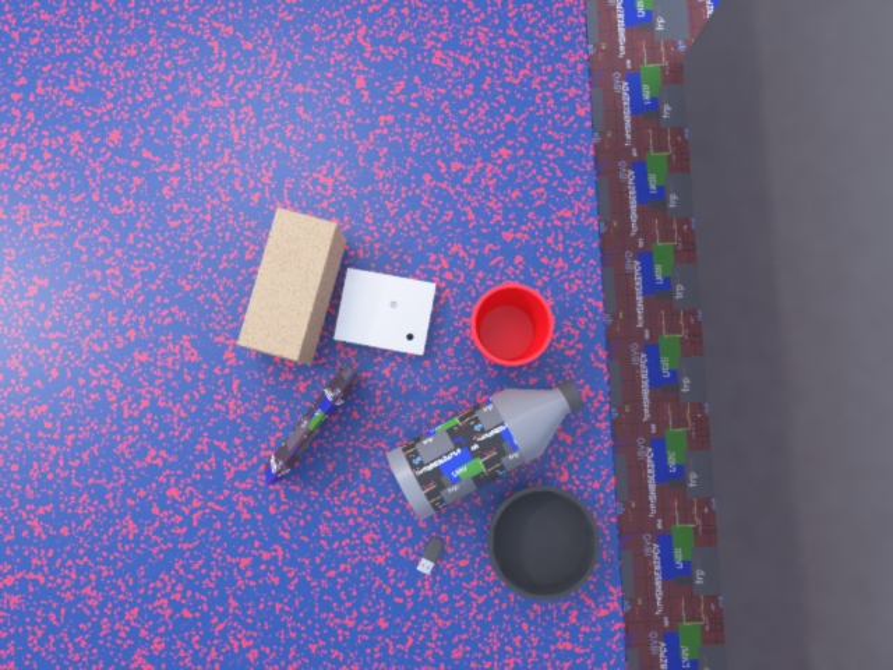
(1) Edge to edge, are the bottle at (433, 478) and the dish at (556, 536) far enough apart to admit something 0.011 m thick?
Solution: yes
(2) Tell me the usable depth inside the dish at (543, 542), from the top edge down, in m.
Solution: 0.033 m
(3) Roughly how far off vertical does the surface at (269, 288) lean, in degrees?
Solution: 90 deg
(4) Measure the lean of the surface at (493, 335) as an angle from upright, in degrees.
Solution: 90 deg
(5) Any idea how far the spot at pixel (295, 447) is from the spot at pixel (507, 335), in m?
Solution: 0.226 m
